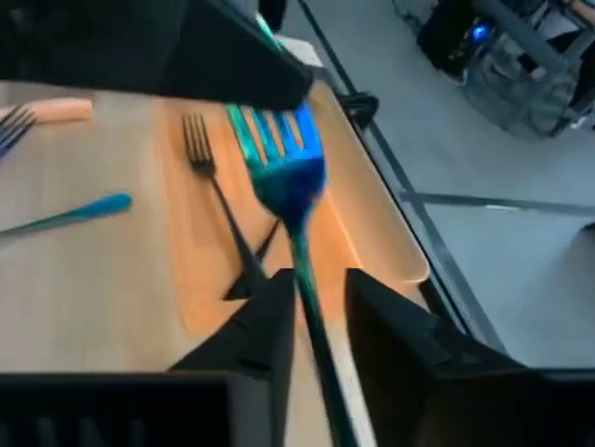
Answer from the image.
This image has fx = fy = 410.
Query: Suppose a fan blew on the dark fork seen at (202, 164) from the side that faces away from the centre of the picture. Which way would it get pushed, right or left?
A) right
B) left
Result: A
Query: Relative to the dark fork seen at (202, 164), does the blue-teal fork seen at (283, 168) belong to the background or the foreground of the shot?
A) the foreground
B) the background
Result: A
